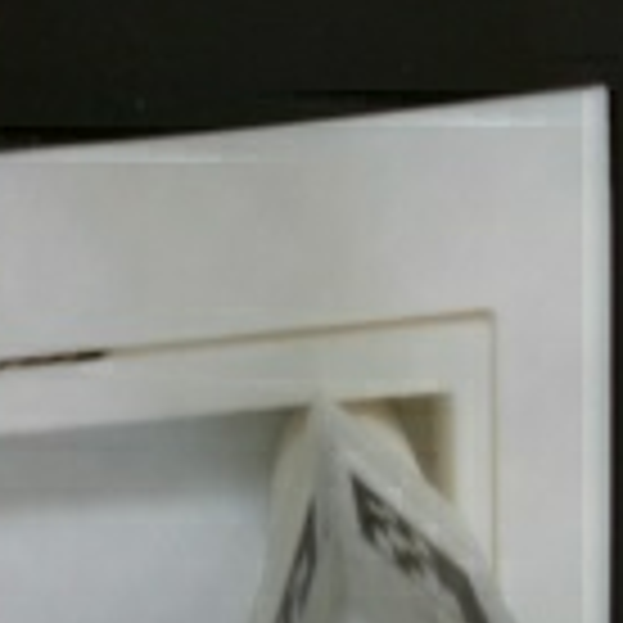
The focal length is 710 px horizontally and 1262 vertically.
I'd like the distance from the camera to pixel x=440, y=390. Maybe 12.8 centimeters.
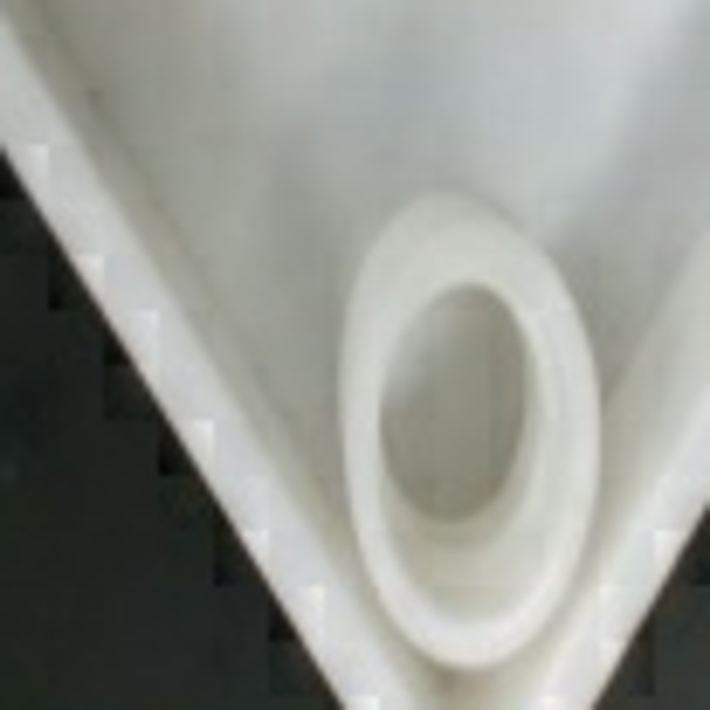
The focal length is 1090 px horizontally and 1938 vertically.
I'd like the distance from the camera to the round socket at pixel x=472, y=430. Maybe 16.5 centimeters.
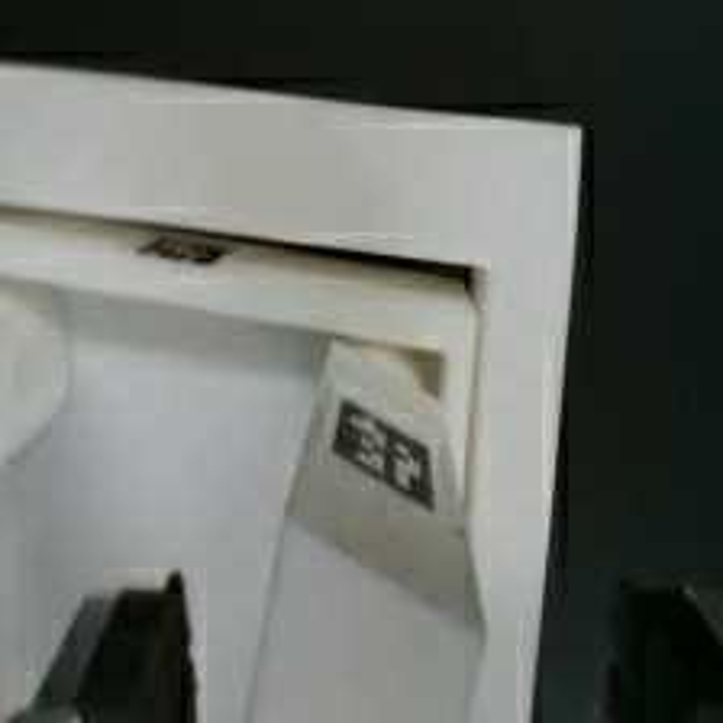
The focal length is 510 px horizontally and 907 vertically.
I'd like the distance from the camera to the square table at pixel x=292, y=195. Maybe 12.8 centimeters.
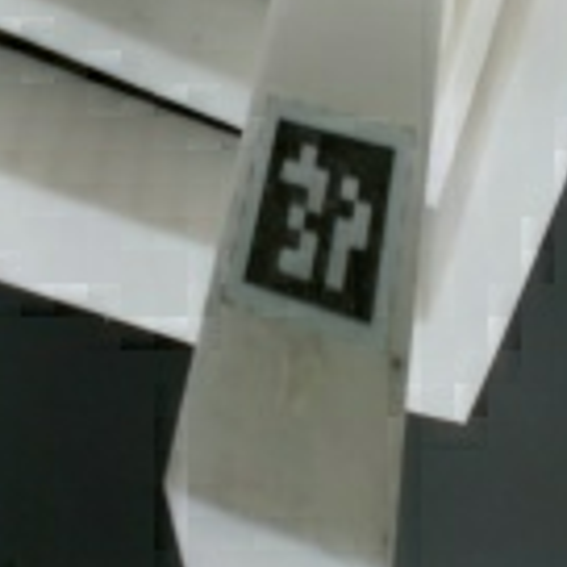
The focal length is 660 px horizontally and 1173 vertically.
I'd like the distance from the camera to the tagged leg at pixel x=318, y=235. Maybe 10.2 centimeters.
